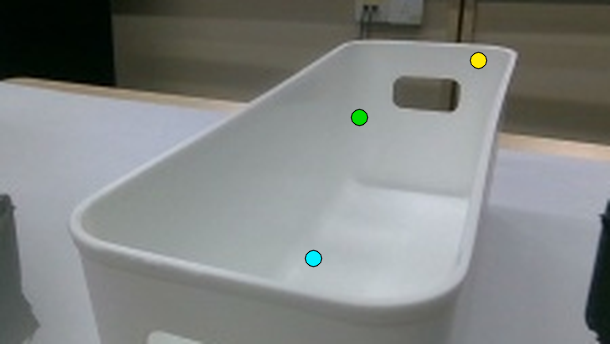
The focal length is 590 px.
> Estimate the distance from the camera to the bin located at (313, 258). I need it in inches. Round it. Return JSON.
{"result_in": 12}
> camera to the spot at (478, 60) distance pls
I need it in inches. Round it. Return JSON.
{"result_in": 14}
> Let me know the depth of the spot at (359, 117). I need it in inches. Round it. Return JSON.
{"result_in": 15}
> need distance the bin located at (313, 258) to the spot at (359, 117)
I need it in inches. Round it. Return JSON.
{"result_in": 4}
